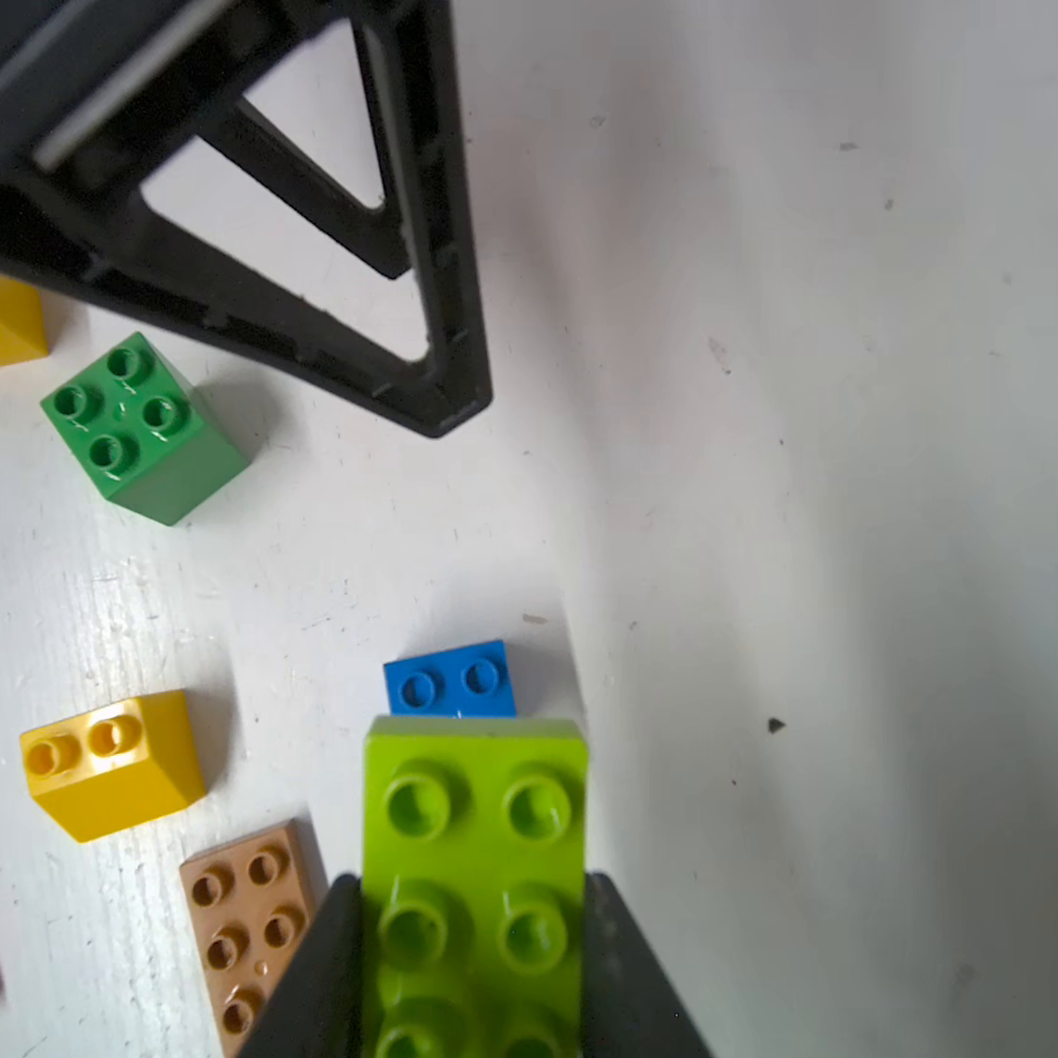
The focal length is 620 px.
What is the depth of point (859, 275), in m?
0.22
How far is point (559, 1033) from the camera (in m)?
0.08
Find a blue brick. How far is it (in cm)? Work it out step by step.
Position in the image: (451, 677)
Endpoints: (388, 699), (510, 677)
Size in pixels = √((510 - 388)² + (699 - 677)²) = 124 px
True size ≈ 3.3 cm
Depth = focal length · true size / size in pixels = 620 · 3.3 / 124 = 16.5 cm
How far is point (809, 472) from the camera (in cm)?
20.9
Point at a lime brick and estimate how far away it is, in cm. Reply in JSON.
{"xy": [472, 799], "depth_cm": 8.2}
